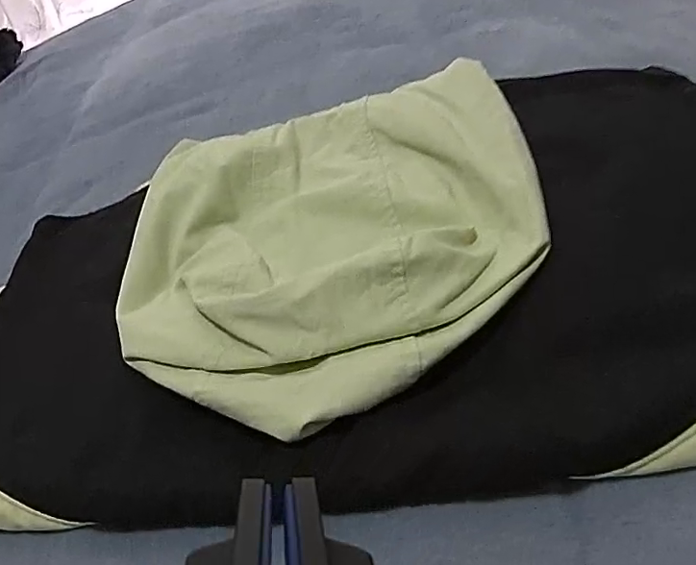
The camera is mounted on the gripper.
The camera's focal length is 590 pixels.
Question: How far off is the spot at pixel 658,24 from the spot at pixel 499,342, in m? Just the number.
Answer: 0.390

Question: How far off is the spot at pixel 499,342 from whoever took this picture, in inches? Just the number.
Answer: 10.4

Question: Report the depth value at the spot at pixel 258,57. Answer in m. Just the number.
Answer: 0.619

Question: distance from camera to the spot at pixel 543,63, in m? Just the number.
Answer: 0.445

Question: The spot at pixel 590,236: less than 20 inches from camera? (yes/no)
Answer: yes

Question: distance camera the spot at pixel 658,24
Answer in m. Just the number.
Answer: 0.448

